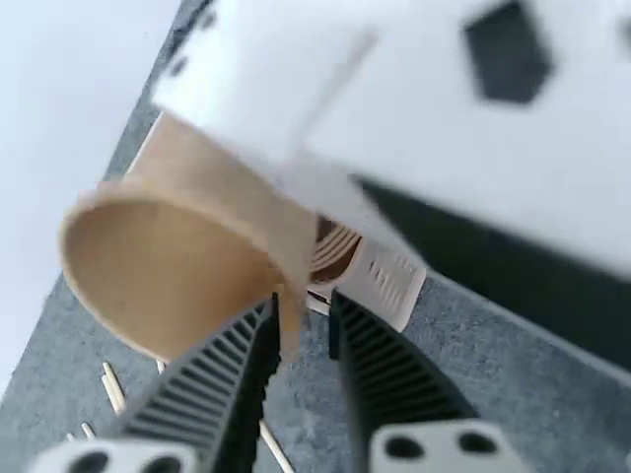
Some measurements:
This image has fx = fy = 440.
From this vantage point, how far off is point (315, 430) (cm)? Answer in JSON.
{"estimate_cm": 32.2}
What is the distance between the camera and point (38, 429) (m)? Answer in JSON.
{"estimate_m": 0.406}
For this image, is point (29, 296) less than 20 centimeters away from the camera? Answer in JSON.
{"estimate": false}
